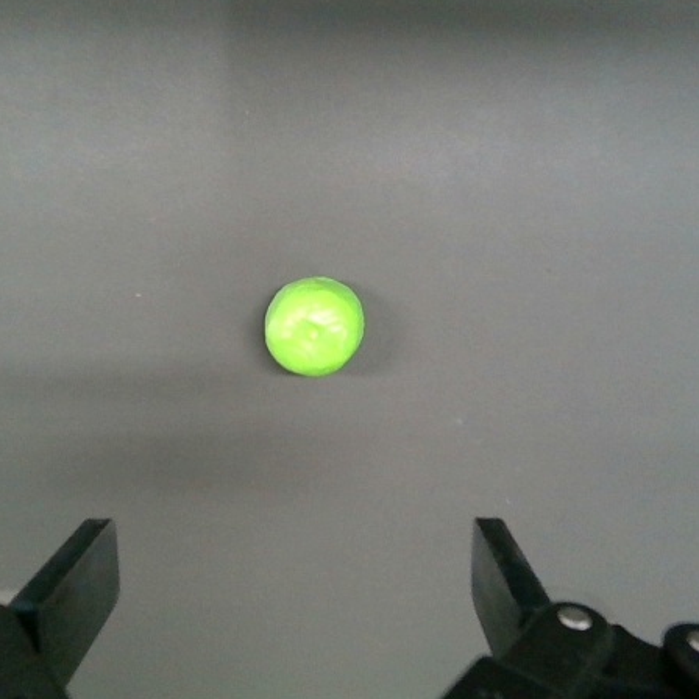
<question>Compute the depth of the apple in camera coordinates. Measure in cm. A rough figure will do. Just the number.</question>
<answer>44</answer>
<question>Width of the apple please. Measure in cm. A rough figure will do. Just the number.</question>
<answer>8</answer>
